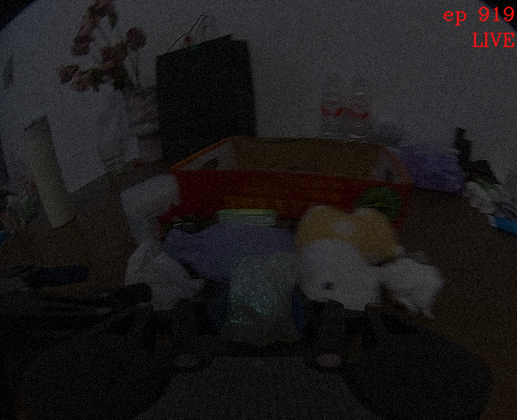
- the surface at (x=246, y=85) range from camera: 20.5 inches.
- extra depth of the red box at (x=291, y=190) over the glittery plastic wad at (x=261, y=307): 6.4 inches.
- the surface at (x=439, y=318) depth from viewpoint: 6.4 inches.
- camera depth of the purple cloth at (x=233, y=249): 8.4 inches.
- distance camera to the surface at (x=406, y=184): 9.2 inches.
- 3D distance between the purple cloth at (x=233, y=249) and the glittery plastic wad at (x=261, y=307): 3.9 inches.
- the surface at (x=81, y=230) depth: 13.5 inches.
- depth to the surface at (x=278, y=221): 12.3 inches.
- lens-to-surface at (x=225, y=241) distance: 8.6 inches.
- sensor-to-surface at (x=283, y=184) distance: 11.1 inches.
